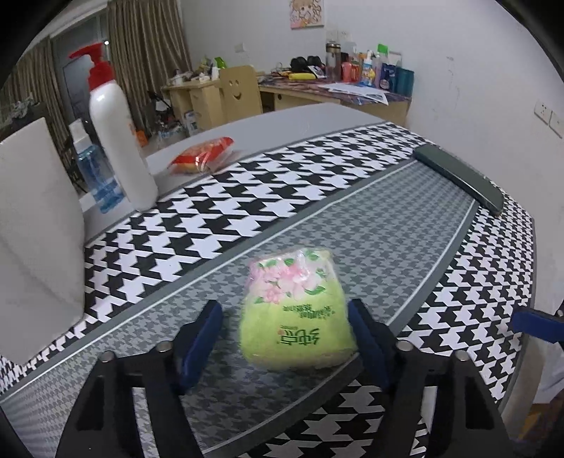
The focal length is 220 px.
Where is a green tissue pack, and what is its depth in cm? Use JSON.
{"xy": [296, 317], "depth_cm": 10.8}
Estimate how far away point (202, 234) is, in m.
0.175
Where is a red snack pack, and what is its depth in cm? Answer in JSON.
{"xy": [201, 155], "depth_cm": 22.8}
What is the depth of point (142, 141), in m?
2.309
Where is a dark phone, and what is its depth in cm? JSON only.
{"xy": [458, 176], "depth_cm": 21.5}
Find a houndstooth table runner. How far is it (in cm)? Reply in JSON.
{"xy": [247, 211], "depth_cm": 19.0}
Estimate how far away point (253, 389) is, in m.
0.099
